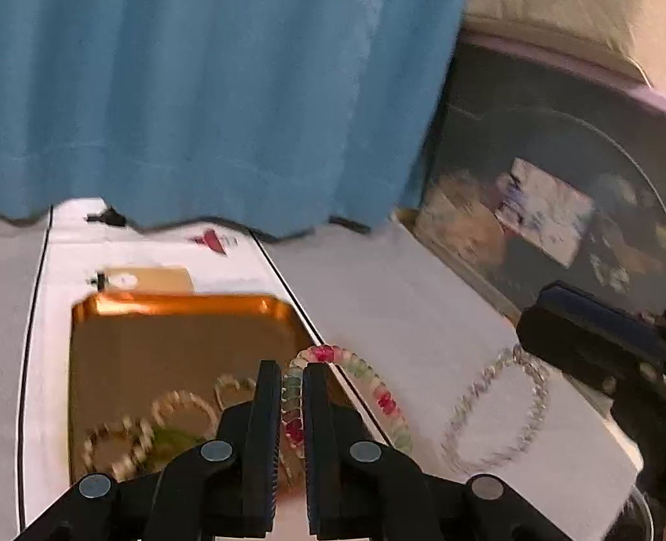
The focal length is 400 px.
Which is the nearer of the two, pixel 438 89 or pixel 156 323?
pixel 156 323

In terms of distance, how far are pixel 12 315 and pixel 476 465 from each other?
20.05 inches

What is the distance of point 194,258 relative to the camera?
0.519m

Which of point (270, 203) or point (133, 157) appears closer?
point (133, 157)

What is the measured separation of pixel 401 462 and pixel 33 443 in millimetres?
301

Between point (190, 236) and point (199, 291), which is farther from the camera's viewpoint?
point (190, 236)

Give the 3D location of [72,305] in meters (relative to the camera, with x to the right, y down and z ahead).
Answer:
(-0.263, 0.036, 0.338)

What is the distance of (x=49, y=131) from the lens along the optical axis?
0.410 meters

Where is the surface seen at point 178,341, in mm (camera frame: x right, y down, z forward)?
(-158, 74, 383)

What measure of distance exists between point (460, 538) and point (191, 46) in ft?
1.691

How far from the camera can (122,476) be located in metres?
0.222

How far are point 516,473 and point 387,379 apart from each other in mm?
184

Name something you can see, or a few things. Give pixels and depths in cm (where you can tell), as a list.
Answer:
- blue curtain (167, 28): 37.9 cm
- copper tray (167, 337): 38.3 cm
- storage bin (586, 195): 48.1 cm
- coloured bead bracelet (380, 398)

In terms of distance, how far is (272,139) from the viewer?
20.67 inches

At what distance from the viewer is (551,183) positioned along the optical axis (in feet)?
1.735

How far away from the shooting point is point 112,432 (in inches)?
10.43

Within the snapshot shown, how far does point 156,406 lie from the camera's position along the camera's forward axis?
30.3 cm

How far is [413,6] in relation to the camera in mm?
528
